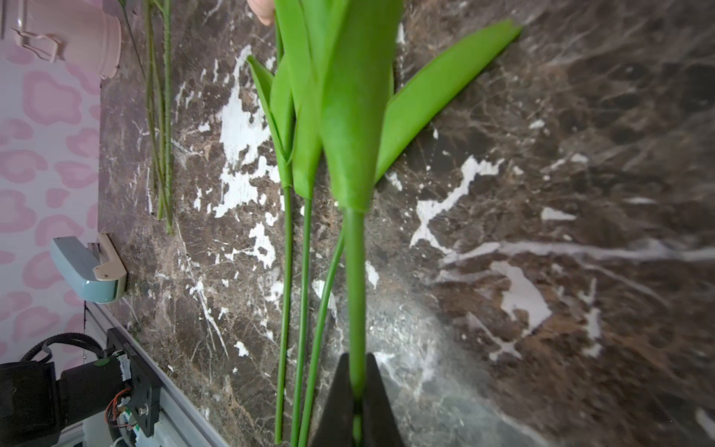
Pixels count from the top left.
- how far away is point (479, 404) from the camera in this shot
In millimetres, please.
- 111 millimetres
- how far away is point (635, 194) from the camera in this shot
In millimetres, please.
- 84 millimetres
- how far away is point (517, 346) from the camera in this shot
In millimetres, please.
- 103 millimetres
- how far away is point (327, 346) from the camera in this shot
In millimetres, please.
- 160 millimetres
